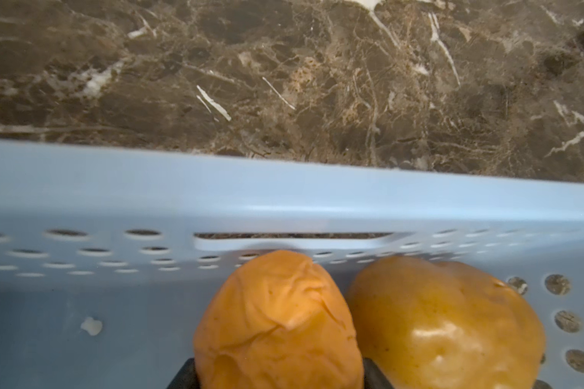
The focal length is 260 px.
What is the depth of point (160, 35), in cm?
14.9
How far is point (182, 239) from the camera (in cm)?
6.8
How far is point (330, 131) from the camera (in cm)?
16.6
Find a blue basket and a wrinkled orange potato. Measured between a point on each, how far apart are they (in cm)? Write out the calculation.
Blue basket: pixel (58, 235), depth ≈ 5.7 cm
Wrinkled orange potato: pixel (277, 353), depth ≈ 6.8 cm
Gap in the image plane ≈ 5.7 cm
Depth gap = 6.8 − 5.7 = 1.1 cm
Distance = √(gap in the image plane² + depth gap²) = √(5.7² + 1.1²) = 5.8 cm
